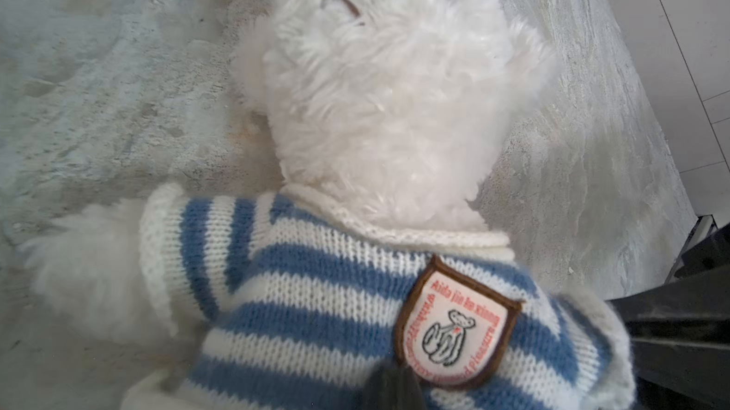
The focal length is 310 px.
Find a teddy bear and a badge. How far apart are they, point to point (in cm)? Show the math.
Teddy bear: pixel (353, 271), depth ~ 8.8 cm
Badge: pixel (458, 319), depth ~ 8.9 cm
Offset in the image plane ~ 3.3 cm
Depth offset = 8.9 - 8.8 = 0.1 cm
Distance = sqrt(offset in the image plane**2 + depth offset**2) = sqrt(3.3**2 + 0.1**2) = 3.3 cm
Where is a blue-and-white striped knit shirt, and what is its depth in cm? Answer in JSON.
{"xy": [297, 290], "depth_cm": 8.6}
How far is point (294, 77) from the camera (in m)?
0.100
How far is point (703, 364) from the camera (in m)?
0.105
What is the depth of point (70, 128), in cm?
12.4
